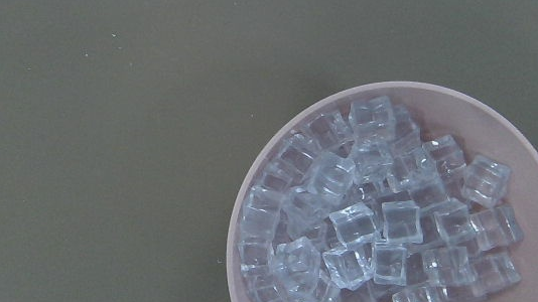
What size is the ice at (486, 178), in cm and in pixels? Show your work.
Actual size ~ 2.9 cm
Opposite edges: (476, 201), (494, 161)
Size in pixels = sqrt((494 - 476)**2 + (201 - 161)**2) = 44 px
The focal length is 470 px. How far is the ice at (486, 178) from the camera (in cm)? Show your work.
Depth = focal length * actual size / size in pixels = 470 * 2.9 / 44 = 31.0 cm
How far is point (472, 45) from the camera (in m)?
0.37
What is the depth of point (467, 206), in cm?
30.6
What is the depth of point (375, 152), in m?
0.29
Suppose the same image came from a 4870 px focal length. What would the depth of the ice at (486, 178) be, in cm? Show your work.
Depth = focal length * actual size / size in pixels = 4870 * 2.9 / 44 = 321.0 cm
